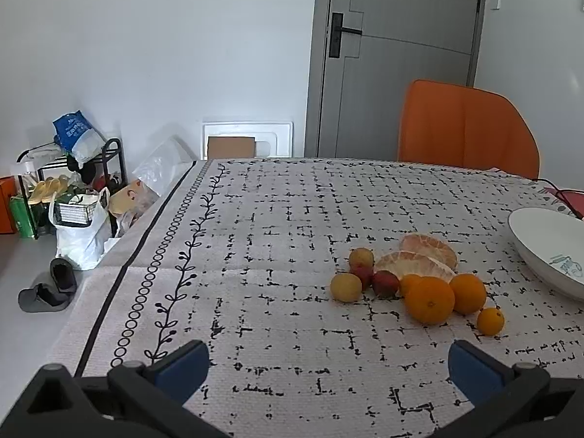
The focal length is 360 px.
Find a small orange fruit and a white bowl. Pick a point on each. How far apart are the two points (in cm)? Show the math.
Small orange fruit: pixel (430, 300), depth ≈ 29.1 cm
White bowl: pixel (579, 260), depth ≈ 41.7 cm
Gap in the image plane ≈ 26.3 cm
Depth gap = 41.7 − 29.1 = 12.6 cm
Distance = √(gap in the image plane² + depth gap²) = √(26.3² + 12.6²) = 29.2 cm
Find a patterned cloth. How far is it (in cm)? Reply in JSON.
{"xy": [232, 262], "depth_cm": 35.5}
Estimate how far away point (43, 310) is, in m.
1.211
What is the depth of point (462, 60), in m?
1.658
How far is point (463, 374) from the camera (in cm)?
11.9
